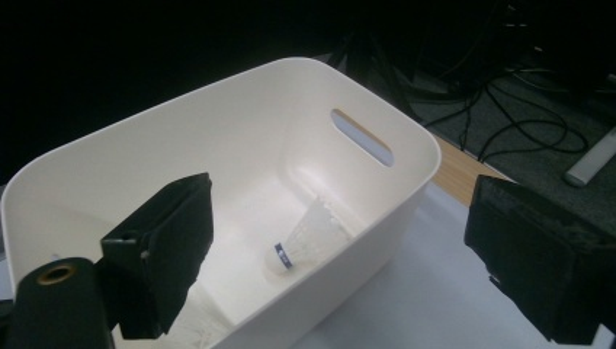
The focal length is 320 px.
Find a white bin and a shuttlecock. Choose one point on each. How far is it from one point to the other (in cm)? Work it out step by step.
White bin: at (263, 128), depth ≈ 33.9 cm
Shuttlecock: at (320, 236), depth ≈ 33.9 cm
Gap across the image ≈ 13.0 cm
Depth gap = 33.9 − 33.9 = 0.0 cm
Straight-line distance = √(gap across the image² + depth gap²) = √(13.0² + 0.0²) = 13.0 cm
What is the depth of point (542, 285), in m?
0.066
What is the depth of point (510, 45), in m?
1.530
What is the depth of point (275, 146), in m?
0.365
